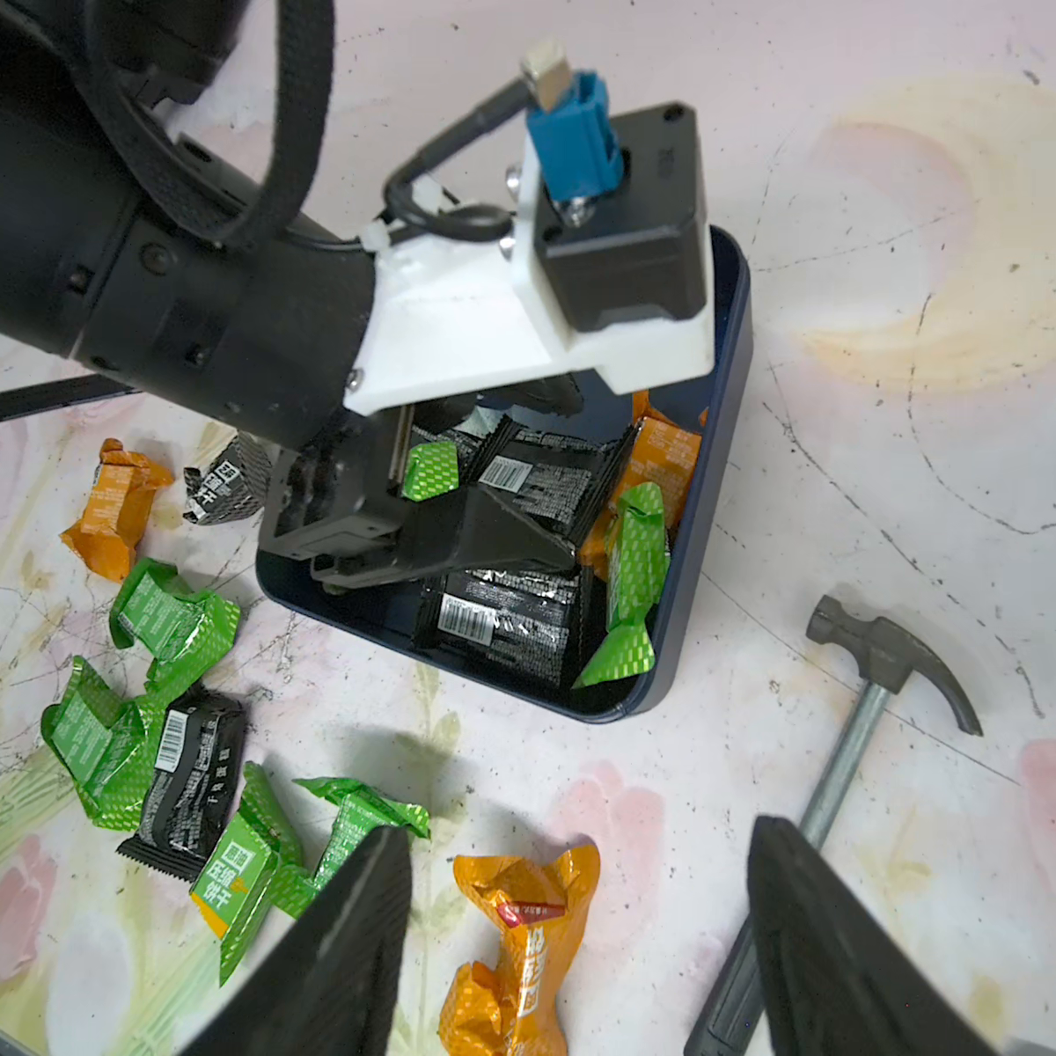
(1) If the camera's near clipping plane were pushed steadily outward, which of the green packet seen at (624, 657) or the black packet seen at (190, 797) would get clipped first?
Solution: the green packet
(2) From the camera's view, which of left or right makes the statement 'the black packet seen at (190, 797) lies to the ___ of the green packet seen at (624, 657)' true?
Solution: left
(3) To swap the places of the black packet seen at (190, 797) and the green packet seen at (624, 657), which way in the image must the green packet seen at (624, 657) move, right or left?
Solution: left
